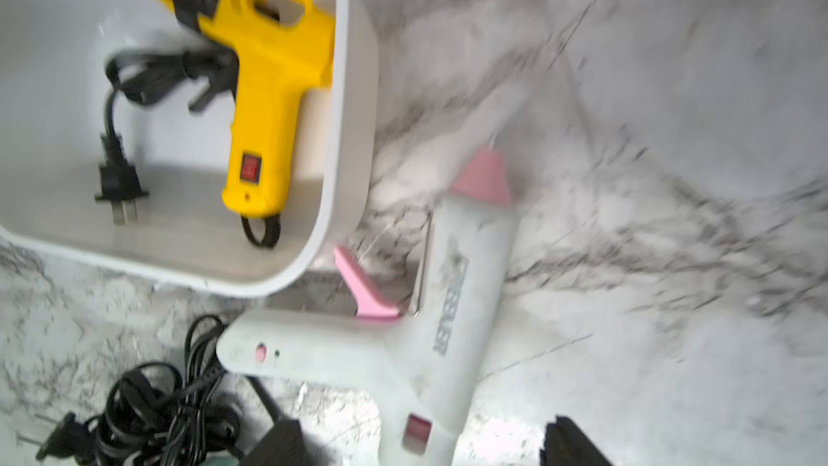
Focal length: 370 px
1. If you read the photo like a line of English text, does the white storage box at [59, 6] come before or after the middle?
before
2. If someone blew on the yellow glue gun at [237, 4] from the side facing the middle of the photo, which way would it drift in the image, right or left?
left
